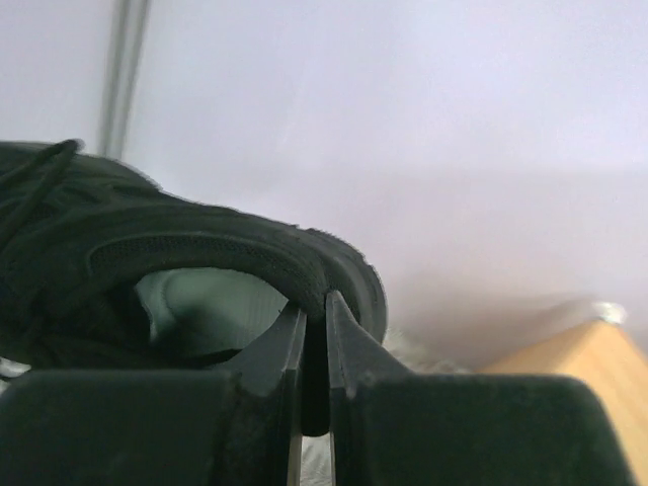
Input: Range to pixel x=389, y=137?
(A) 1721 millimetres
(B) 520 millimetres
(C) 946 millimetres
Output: B
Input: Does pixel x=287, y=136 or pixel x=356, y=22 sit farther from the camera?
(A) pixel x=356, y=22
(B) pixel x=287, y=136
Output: B
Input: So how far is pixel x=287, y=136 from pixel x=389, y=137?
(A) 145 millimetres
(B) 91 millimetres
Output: A
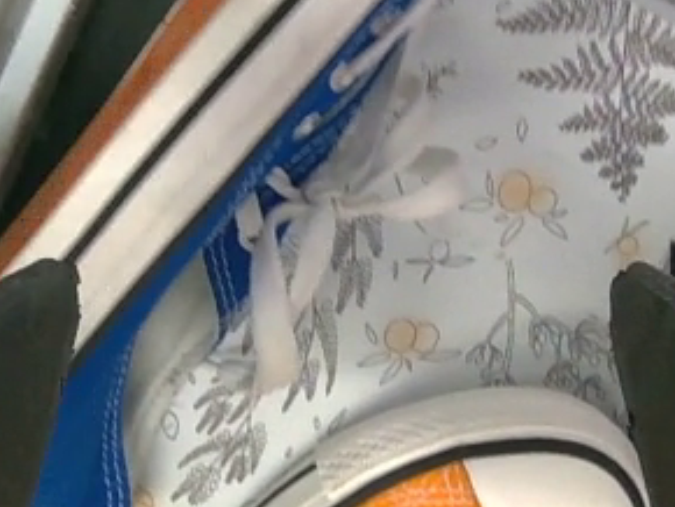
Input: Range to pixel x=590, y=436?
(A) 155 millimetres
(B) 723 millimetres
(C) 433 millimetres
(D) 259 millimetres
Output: D
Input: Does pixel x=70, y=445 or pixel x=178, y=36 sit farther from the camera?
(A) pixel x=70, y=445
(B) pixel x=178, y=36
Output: A
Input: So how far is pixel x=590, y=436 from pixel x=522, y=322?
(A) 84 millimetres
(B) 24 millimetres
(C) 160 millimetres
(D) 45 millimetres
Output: D
